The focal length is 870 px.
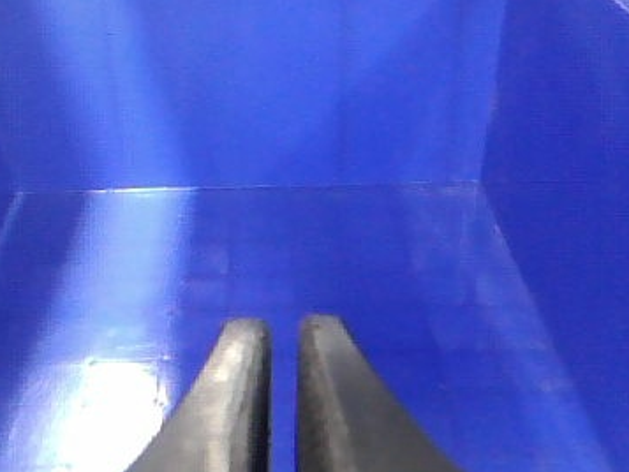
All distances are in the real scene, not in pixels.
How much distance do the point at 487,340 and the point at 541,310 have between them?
33 millimetres

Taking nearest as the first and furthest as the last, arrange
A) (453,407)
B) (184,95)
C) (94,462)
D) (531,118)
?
1. (94,462)
2. (453,407)
3. (531,118)
4. (184,95)

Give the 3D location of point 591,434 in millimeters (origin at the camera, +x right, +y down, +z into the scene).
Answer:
(115, 82, 379)

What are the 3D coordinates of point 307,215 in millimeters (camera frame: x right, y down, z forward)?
(-4, -12, 519)

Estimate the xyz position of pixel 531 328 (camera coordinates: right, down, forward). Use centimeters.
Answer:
(10.5, 4.5, 43.6)

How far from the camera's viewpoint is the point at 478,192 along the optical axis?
1.773 feet

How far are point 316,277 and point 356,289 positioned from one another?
2.3cm

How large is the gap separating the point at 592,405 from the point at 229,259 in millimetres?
201

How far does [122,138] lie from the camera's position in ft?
1.710

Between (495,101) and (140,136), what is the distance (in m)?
0.213

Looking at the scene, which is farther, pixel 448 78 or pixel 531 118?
pixel 448 78

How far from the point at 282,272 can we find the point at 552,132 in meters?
0.157

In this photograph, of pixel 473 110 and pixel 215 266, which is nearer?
pixel 215 266

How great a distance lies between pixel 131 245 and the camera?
1.612ft

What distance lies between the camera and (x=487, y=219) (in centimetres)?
51.6

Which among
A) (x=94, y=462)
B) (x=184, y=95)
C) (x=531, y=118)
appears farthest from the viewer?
(x=184, y=95)

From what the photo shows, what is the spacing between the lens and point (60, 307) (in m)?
0.445

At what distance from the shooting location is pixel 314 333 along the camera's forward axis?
0.117 m

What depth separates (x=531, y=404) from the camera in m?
0.395

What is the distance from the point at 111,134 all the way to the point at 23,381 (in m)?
0.174

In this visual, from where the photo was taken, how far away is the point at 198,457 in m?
0.083

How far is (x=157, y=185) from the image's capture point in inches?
21.29

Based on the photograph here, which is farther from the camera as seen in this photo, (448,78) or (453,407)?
(448,78)
